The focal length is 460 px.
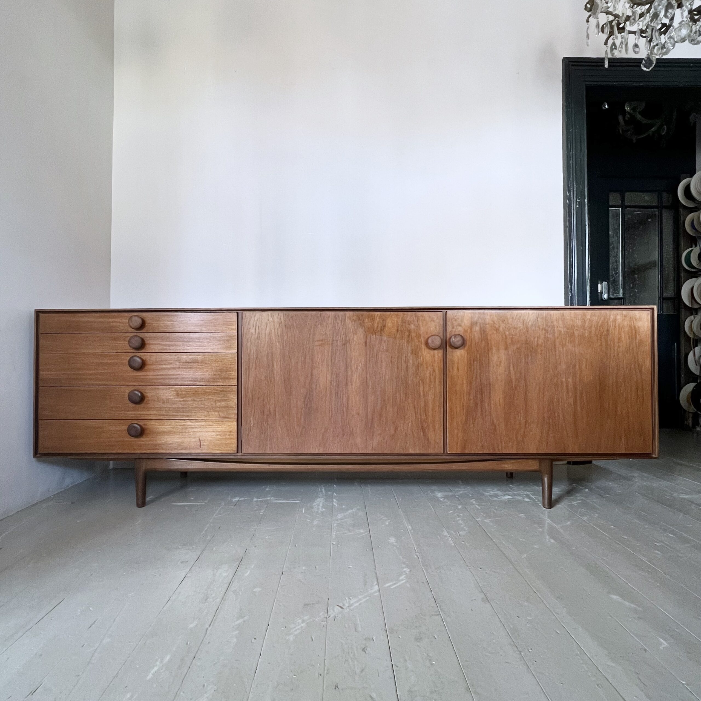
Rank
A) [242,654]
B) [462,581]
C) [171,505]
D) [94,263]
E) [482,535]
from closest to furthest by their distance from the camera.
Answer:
1. [242,654]
2. [462,581]
3. [482,535]
4. [171,505]
5. [94,263]

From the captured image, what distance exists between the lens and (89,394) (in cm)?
148

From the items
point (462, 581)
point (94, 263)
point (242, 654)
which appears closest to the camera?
point (242, 654)

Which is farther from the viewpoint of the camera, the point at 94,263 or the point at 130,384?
the point at 94,263

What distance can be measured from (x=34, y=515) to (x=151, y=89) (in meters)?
1.81

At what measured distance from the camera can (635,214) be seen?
12.1 ft

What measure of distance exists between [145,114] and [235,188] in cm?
53

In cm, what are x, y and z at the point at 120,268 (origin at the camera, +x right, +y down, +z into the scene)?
(-103, -37, 206)

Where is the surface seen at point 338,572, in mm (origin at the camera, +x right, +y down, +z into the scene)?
(-28, 507, 1046)

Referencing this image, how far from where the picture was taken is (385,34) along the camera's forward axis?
2098 millimetres

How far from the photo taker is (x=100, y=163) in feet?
6.45

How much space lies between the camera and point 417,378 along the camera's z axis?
1462mm

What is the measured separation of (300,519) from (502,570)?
619 millimetres

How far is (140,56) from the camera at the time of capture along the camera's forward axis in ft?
6.81

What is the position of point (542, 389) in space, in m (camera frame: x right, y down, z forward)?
(0.61, 0.12, 1.45)

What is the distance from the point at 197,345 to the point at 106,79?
4.62 ft

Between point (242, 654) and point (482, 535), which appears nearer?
point (242, 654)

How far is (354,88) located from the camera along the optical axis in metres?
2.09

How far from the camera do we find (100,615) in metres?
0.87

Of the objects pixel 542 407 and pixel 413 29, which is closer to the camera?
pixel 542 407

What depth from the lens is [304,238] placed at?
6.77 feet

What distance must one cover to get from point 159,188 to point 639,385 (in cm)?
205

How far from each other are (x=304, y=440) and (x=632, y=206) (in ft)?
11.8
